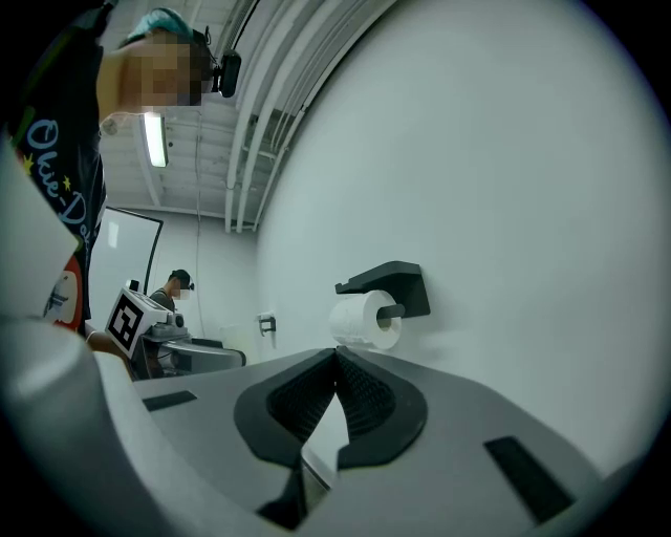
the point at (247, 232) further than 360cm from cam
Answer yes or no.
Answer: no
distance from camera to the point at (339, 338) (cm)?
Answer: about 29cm
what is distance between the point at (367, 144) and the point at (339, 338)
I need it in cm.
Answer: about 58cm
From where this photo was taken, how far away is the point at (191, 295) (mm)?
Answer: about 1595mm
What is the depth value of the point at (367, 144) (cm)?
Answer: about 45cm
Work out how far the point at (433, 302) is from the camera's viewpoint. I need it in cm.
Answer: about 27cm
